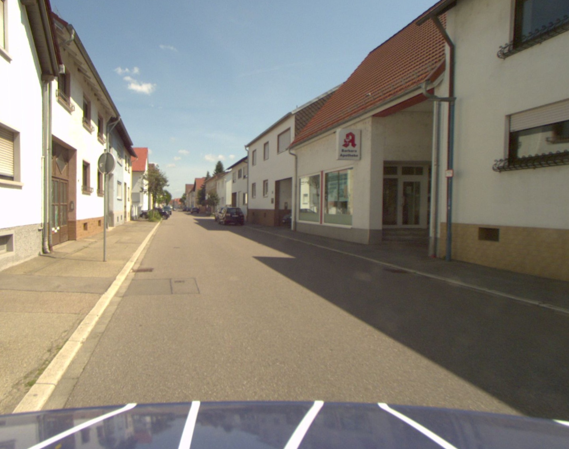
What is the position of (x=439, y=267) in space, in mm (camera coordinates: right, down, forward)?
(3922, 1156, 11177)

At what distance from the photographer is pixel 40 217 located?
886cm

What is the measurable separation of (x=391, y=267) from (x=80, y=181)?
463 inches

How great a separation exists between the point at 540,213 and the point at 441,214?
9.21ft

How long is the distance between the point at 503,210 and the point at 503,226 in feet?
1.21

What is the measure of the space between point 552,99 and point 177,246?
11.6 m

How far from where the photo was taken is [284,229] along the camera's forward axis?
25298 millimetres

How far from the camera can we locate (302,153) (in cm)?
2227

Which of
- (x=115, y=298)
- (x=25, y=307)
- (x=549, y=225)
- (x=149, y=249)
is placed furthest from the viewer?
(x=149, y=249)

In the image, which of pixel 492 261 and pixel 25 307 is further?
pixel 492 261

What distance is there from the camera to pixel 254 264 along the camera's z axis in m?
10.5

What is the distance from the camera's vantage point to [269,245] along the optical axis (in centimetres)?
1590

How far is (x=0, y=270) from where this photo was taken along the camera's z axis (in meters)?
6.50

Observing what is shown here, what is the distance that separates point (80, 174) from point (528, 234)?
14.2 metres

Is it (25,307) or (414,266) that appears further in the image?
(414,266)

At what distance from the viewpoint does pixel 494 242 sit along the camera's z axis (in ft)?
34.8

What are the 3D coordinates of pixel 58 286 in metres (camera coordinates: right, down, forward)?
(-4.49, 1.25, 6.37)

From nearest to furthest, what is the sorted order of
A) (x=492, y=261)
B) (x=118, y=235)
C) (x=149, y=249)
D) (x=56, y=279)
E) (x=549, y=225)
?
1. (x=56, y=279)
2. (x=549, y=225)
3. (x=492, y=261)
4. (x=149, y=249)
5. (x=118, y=235)

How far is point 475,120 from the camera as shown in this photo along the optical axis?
1074 cm

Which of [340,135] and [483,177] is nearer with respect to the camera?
[483,177]

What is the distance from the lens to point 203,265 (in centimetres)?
1008

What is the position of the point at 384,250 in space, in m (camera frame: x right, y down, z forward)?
(3.38, 0.95, 14.73)

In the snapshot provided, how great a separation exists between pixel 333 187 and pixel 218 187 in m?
50.3
